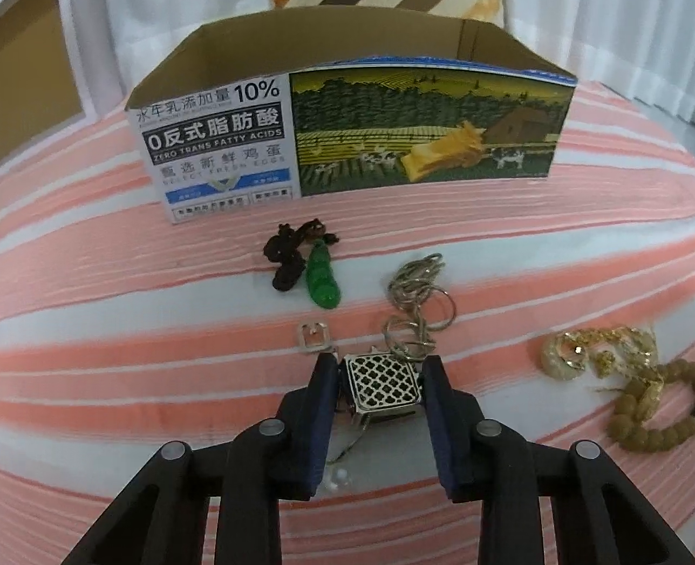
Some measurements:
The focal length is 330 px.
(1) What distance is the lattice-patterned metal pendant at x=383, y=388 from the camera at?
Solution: 11.3cm
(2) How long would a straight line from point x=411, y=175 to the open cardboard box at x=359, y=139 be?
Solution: 4.5cm
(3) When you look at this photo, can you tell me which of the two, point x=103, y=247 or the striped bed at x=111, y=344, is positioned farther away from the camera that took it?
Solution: point x=103, y=247
